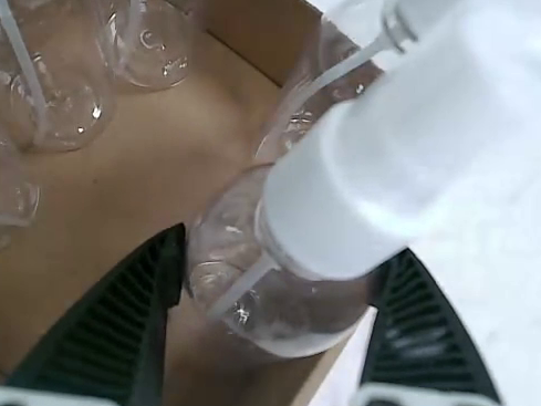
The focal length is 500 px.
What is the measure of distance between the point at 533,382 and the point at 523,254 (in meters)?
0.05

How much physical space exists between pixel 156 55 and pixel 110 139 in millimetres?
37

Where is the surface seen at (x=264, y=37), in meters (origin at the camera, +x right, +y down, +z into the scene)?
(-0.002, -0.063, 0.188)

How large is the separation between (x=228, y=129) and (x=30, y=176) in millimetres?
73

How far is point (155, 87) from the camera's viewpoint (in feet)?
0.62

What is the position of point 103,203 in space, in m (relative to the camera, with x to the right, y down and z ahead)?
(-0.060, 0.000, 0.176)

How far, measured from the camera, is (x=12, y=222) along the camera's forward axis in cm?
16.7

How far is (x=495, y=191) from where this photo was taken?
0.695ft

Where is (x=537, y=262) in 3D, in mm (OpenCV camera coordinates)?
(108, 24, 207)

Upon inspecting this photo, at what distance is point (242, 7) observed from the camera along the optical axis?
0.18 meters

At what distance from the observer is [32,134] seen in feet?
0.57

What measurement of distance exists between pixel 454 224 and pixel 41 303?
0.516 feet

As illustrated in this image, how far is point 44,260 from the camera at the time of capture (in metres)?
0.17

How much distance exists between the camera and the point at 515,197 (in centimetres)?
21.3

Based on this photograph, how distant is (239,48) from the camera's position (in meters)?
0.20

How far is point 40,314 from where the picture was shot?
0.539ft

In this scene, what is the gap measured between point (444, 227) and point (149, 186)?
0.383ft

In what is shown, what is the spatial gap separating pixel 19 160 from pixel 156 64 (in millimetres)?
61
